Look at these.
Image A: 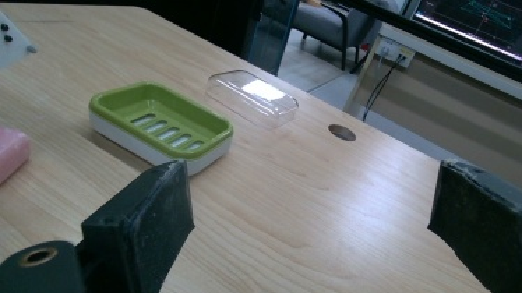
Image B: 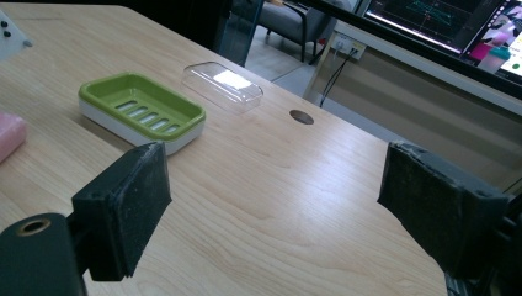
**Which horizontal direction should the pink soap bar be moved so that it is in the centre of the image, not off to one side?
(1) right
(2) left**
1

